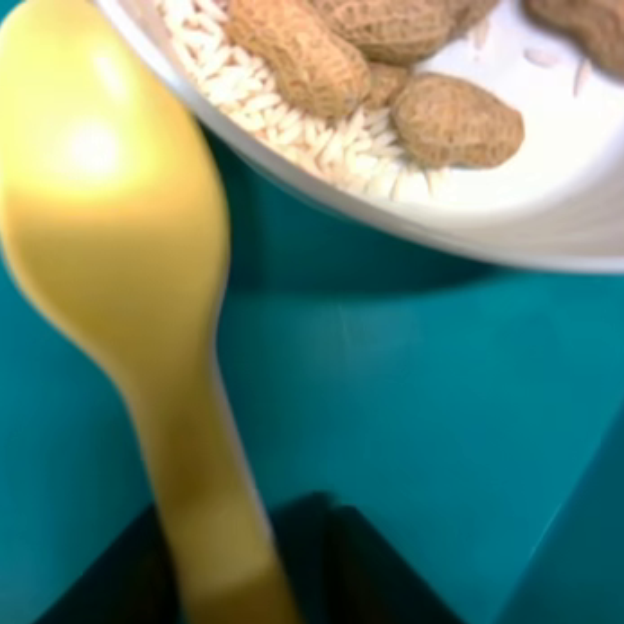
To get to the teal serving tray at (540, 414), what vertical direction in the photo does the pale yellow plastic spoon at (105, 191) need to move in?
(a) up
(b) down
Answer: (b)
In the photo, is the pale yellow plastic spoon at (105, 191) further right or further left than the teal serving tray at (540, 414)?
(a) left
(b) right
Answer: (a)
